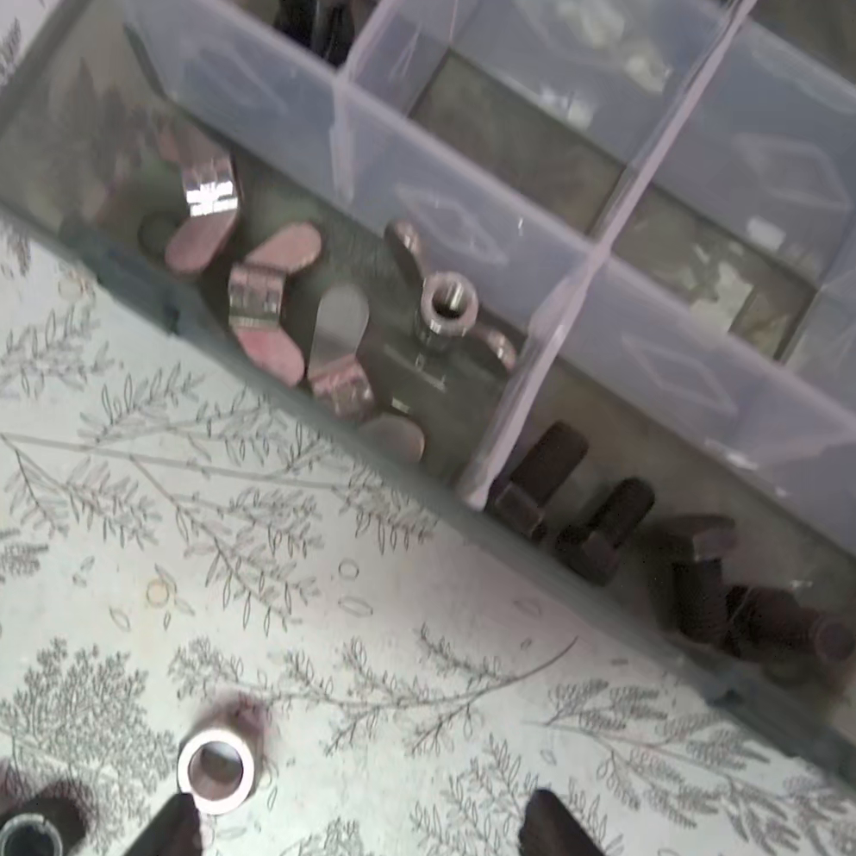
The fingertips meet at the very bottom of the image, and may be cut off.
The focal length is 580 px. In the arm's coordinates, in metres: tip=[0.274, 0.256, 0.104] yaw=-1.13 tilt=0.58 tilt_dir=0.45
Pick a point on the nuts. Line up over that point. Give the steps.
Nuts: pixel (215, 767)
Going straight down, the gripper lands at: (359, 700)
Gap right in the image ~ -0.046 m
Gap up in the image ~ -0.019 m
Image right, in the arm's axes = (cos(yaw), sin(yaw)) = (cos(-1.13), sin(-1.13)) = (0.427, -0.904)
Image up, in the arm's axes = (-sin(yaw), cos(yaw)) = (0.904, 0.427)
Move = gap right * image right + gap up * image up = -0.046 * (0.427, -0.904) + (-0.019) * (0.904, 0.427) = (-0.037, 0.033) m
Goal = tip + move = (0.274, 0.256) + (-0.037, 0.033) = (0.237, 0.289) m
Length of the move = sqrt((-0.037)**2 + 0.033**2) = 0.050 m
Lined up before the move (within 0.02 m)? 0.050 >= 0.02, so no
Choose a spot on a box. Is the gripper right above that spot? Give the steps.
Box: pixel (620, 207)
Going straight down, the gripper lands at: (359, 700)
Gap right in the image ~ 0.064 m
Gap up in the image ~ 0.118 m
Image right, in the arm's axes = (cos(yaw), sin(yaw)) = (cos(-1.13), sin(-1.13)) = (0.427, -0.904)
Image up, in the arm's axes = (-sin(yaw), cos(yaw)) = (0.904, 0.427)
Move = gap right * image right + gap up * image up = 0.064 * (0.427, -0.904) + 0.118 * (0.904, 0.427) = (0.134, -0.007) m
Goal = tip + move = (0.274, 0.256) + (0.134, -0.007) = (0.408, 0.249) m
Length of the move = sqrt(0.134**2 + (-0.007)**2) = 0.134 m
Lined up (within 0.02 m)? 0.134 >= 0.02, so no
